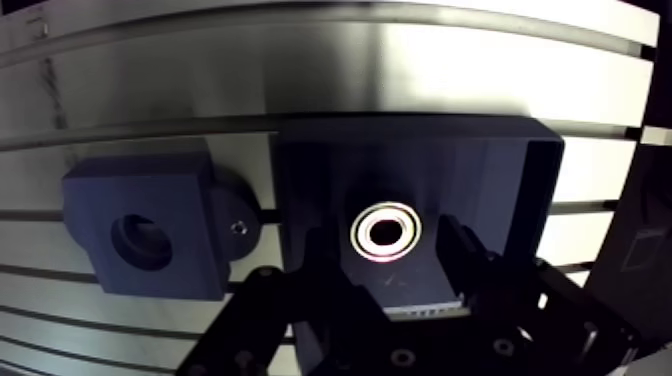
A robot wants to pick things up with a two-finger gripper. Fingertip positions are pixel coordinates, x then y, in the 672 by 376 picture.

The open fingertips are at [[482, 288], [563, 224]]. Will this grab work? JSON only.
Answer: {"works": false, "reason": "misses"}

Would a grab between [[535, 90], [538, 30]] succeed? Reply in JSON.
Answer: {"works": false, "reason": "misses"}

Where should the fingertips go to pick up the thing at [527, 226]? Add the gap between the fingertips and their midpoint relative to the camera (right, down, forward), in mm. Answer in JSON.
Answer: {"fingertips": [[445, 158], [492, 87]], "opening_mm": 39, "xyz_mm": [65, -30, 159]}

